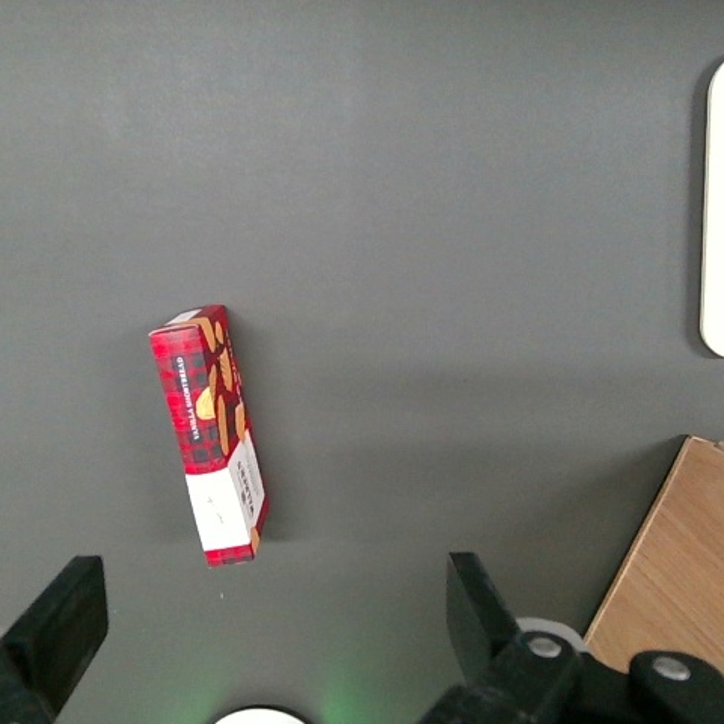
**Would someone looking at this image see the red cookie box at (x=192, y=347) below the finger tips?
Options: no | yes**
no

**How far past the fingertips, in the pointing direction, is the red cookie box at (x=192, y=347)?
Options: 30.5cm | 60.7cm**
30.5cm

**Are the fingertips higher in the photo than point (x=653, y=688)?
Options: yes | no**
yes

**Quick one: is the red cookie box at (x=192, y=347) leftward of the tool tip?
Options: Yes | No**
Yes

